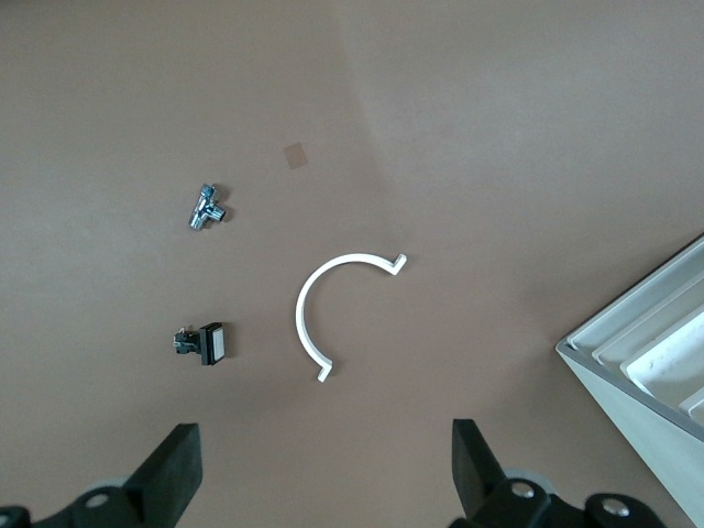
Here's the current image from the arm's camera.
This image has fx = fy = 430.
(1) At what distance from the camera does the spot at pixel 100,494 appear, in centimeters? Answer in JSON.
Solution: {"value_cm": 10}
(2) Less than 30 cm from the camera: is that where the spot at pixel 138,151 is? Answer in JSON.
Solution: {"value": false}
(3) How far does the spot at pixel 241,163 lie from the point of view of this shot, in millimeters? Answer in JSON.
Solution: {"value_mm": 549}
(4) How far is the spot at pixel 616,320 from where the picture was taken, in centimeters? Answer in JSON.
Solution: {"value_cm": 55}
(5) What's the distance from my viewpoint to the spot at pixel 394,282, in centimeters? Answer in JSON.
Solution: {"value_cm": 57}
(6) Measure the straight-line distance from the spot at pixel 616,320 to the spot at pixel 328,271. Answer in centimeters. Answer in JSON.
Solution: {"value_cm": 38}
